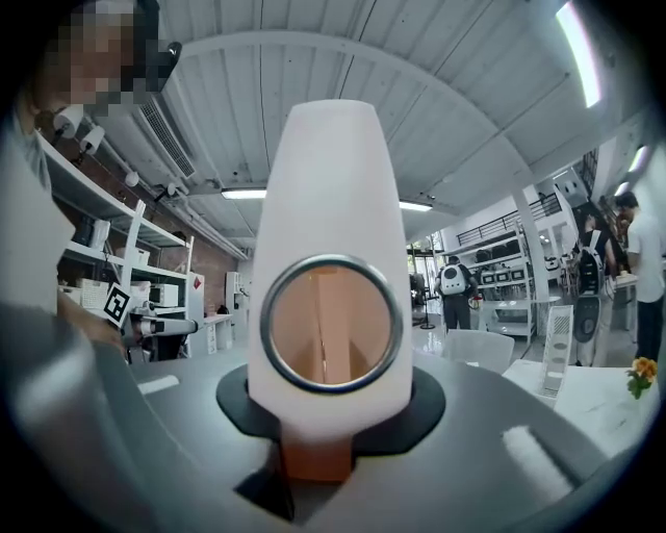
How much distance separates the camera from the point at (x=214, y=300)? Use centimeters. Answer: about 359.4 centimeters
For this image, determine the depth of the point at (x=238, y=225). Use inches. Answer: about 141.3 inches
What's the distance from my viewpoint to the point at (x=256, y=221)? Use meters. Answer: about 3.474 meters
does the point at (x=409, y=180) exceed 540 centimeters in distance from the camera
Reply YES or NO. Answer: NO
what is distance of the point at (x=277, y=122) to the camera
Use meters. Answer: about 1.300 meters
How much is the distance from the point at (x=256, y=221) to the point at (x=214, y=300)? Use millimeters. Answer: about 2416 millimeters
